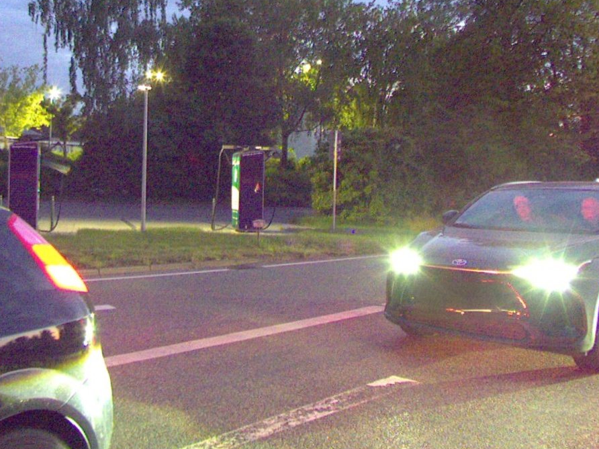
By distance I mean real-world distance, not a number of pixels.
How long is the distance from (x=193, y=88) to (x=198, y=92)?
3071mm

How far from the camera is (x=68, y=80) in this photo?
33796mm

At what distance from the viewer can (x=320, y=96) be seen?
4313cm

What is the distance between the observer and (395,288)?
702cm

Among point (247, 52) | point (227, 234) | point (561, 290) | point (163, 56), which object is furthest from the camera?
point (247, 52)

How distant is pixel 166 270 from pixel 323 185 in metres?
13.8

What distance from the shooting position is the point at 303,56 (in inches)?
1742

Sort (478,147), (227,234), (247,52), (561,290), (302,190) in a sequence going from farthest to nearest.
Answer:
(302,190)
(247,52)
(478,147)
(227,234)
(561,290)

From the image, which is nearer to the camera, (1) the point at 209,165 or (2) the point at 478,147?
(2) the point at 478,147

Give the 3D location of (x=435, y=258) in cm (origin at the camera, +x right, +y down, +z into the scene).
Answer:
(118, 28, 641)

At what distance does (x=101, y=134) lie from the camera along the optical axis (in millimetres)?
33219

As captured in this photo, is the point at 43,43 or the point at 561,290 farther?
the point at 43,43

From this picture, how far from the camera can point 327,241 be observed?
17.2 m

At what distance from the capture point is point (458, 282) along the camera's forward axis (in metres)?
6.24

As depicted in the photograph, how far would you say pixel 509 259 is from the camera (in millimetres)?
6101

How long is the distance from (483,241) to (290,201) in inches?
1320

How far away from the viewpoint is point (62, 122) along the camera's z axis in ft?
174

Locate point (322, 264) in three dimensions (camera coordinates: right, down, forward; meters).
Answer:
(0.39, 0.72, 13.21)

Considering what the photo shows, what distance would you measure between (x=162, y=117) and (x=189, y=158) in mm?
2638

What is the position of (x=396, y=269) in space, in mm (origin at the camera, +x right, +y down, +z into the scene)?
(909, 416, 6917)

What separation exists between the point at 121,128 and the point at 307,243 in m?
20.4

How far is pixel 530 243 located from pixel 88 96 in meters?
30.9
